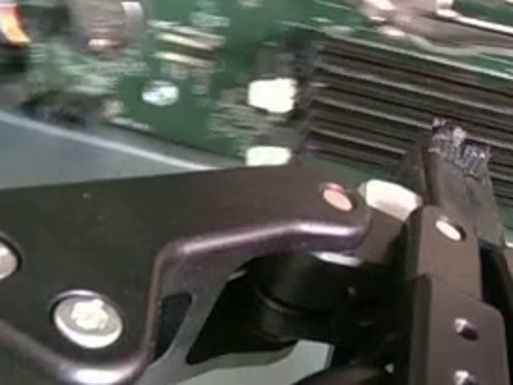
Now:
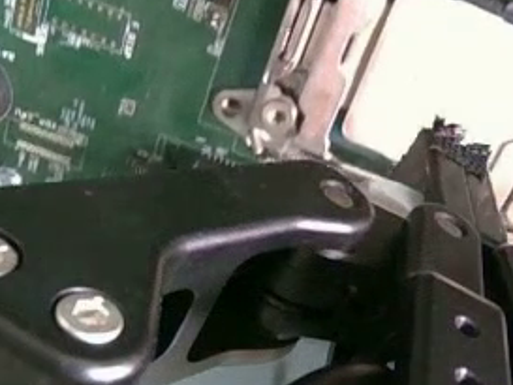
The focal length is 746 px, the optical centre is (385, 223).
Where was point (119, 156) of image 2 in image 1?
[252, 52]
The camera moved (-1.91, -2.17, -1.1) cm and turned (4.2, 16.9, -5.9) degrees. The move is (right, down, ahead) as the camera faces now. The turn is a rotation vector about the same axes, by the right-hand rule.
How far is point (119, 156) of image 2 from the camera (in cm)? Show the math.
In image 1: (252, 52)
Lens distortion: small
Corrected for the turn = (252, 52) rotated by (-4.2, -16.9, 5.9) degrees = (27, 69)
Disparity in x = 27 - 119 = -92 px
Pixels from centre = 27 - 385 = -358 px
Depth = (focal length * move right - pixels from centre * move ahead) / disparity = (746 * (-1.91) - (-358) * (-1.1)) / (-92) = (-1424.86 - 393.8) / (-92) = -1818.66 / (-92) = 19.8 cm
